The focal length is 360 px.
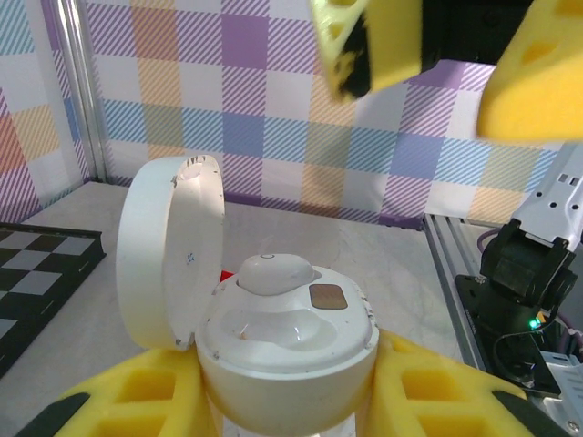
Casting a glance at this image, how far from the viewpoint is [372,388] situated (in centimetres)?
7.0

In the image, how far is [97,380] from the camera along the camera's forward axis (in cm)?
6.3

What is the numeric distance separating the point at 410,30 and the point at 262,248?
0.50 metres

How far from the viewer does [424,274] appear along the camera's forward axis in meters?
0.57

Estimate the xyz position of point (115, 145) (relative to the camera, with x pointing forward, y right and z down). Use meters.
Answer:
(0.804, -0.387, -0.168)

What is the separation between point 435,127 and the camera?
67.1 centimetres

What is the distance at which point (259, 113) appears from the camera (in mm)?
717

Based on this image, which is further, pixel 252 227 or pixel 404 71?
pixel 252 227

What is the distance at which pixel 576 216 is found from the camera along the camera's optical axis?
14.41 inches

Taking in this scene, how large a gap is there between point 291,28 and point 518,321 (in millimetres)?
578

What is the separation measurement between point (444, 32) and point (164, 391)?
0.534 feet

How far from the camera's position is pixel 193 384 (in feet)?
0.21

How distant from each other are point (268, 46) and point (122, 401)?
0.69 m

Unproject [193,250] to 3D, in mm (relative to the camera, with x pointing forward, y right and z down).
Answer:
(82, -21, 7)

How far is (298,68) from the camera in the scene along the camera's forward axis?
2.181 feet

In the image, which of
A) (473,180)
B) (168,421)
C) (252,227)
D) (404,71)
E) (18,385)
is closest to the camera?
(168,421)

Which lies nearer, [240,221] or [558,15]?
[558,15]
